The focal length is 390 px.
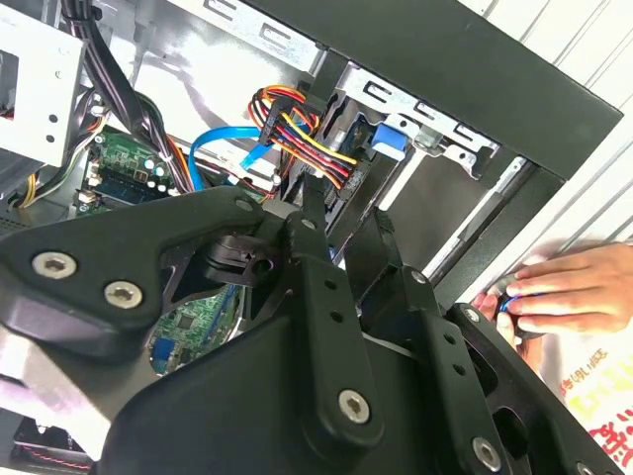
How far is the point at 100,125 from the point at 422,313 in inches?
11.41

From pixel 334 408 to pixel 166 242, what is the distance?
47 mm

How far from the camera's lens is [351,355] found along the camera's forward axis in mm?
72

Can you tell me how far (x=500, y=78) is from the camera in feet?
0.523

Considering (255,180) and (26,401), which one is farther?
(255,180)

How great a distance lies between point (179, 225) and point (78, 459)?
35.4cm

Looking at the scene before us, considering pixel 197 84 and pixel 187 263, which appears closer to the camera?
pixel 187 263

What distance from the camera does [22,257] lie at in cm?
6.2

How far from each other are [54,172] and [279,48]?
280mm

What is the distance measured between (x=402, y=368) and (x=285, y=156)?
0.223 meters

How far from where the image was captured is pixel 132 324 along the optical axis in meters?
0.062

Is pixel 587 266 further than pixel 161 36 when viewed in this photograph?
Yes

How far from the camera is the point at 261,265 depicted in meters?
0.114

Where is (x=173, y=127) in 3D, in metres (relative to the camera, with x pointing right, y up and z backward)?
(-0.121, 0.093, -0.334)

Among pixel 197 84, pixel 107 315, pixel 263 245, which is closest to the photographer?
pixel 107 315

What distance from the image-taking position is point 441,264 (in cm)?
21.8

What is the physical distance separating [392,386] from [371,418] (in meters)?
0.019

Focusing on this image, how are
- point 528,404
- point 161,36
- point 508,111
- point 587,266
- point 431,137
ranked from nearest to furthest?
1. point 528,404
2. point 508,111
3. point 431,137
4. point 161,36
5. point 587,266

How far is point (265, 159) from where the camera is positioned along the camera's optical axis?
13.87 inches

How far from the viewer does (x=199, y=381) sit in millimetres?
63

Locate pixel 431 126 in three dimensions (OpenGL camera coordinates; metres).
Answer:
(0.052, 0.049, -0.174)

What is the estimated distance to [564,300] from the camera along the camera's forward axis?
39.6cm

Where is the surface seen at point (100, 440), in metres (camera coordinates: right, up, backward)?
(-0.033, -0.032, -0.060)
